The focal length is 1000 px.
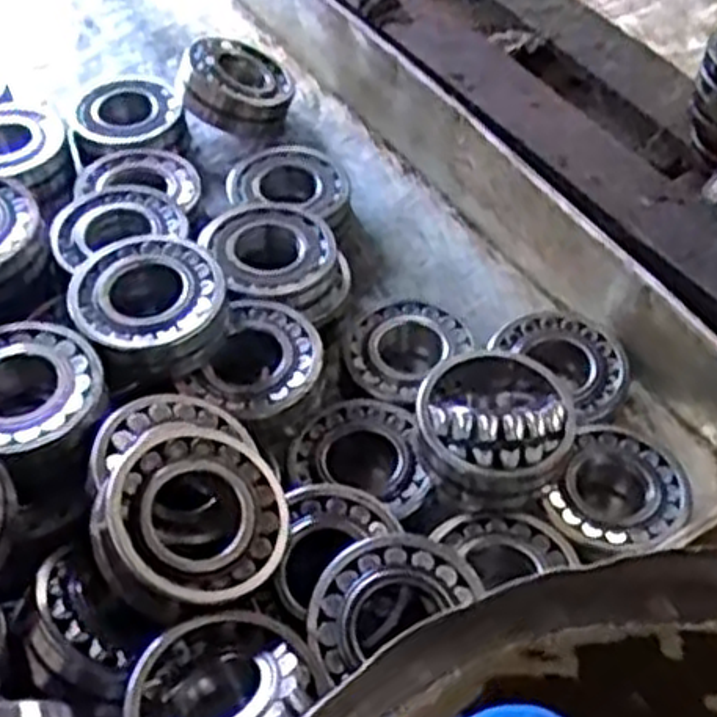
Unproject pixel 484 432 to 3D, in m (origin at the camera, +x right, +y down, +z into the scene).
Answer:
(0.084, 0.050, 0.673)

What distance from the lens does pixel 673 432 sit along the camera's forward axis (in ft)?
2.615

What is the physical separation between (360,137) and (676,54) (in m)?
0.526

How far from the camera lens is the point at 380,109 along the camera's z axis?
0.951 meters

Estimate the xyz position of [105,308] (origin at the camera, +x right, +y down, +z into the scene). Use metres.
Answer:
(-0.179, -0.036, 0.716)

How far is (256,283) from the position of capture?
0.780m

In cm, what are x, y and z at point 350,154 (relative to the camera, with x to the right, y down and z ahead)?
(-0.8, -19.9, 97.9)

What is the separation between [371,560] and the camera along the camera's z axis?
619 millimetres

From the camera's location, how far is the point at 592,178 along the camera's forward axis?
978mm

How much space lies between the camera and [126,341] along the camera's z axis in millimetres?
697

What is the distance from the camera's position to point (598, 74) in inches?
41.98

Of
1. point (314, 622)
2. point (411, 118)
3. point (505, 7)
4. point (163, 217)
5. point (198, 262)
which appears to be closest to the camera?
point (314, 622)

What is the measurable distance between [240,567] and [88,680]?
4.59 inches

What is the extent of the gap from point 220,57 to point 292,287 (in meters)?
0.297

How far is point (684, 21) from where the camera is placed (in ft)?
4.255

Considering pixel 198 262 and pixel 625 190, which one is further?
pixel 625 190

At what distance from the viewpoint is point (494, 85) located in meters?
1.052

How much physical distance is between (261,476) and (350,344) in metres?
0.198

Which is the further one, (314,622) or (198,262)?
(198,262)

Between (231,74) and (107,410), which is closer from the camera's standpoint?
(107,410)

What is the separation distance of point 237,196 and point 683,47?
0.679m

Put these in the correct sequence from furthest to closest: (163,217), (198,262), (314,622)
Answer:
(163,217), (198,262), (314,622)

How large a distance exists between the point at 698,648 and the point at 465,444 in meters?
0.219
